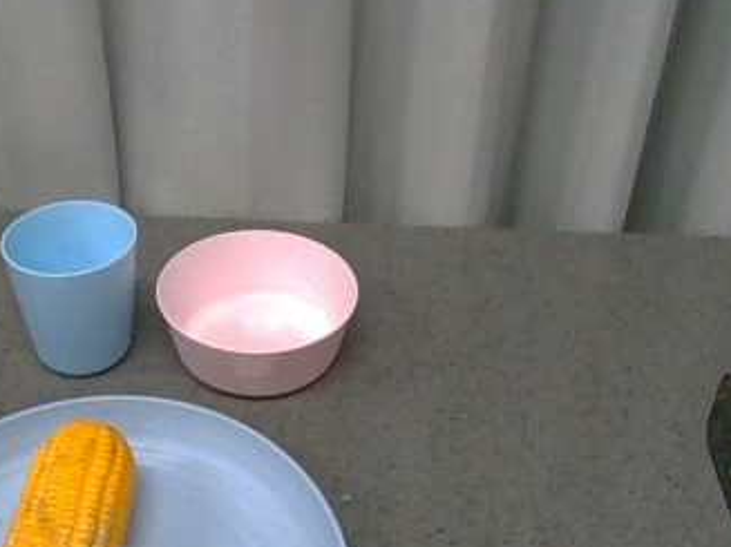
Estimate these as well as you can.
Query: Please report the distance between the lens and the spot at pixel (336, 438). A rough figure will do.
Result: 0.50 meters
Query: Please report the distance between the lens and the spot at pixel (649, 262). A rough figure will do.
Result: 0.67 meters
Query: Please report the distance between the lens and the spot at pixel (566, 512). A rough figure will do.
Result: 0.47 meters
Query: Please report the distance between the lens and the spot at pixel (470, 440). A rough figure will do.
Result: 0.51 meters
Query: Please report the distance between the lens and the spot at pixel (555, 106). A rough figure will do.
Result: 0.67 meters
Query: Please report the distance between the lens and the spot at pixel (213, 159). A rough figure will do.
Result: 0.65 meters
